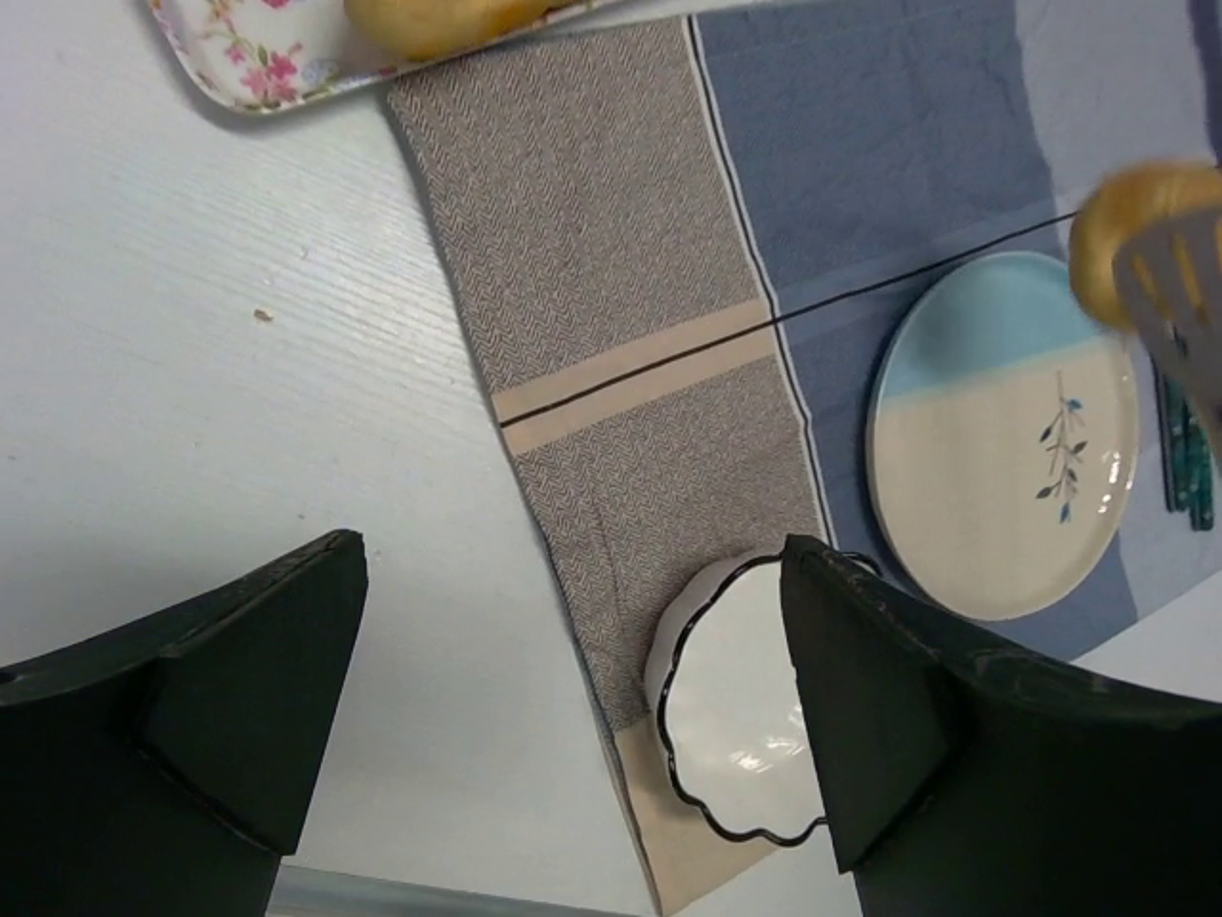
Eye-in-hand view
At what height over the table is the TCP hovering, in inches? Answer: 7.1 inches
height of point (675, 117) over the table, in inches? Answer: 0.0 inches
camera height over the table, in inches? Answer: 12.6 inches
